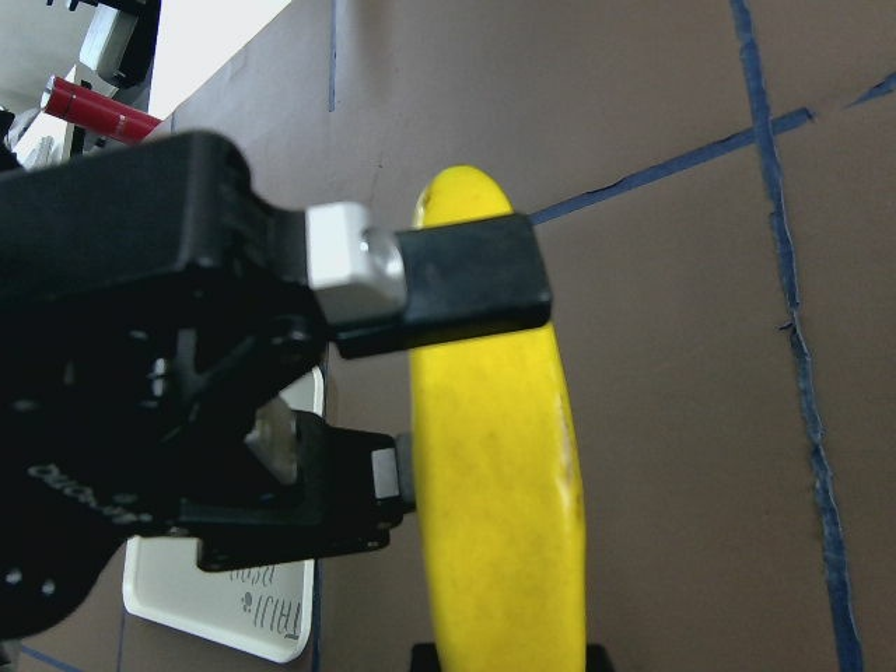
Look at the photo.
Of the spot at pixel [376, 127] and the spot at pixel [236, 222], the spot at pixel [236, 222] is higher.
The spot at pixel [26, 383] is 323 millimetres above the table.
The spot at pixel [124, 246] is 321 millimetres above the table.
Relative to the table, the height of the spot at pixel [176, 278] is 316 millimetres.
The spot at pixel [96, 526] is 294 millimetres above the table.
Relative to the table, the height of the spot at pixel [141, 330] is 314 millimetres.
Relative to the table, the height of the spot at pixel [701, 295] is 0 millimetres.
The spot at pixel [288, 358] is 291 millimetres above the table.
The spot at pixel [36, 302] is 329 millimetres above the table.
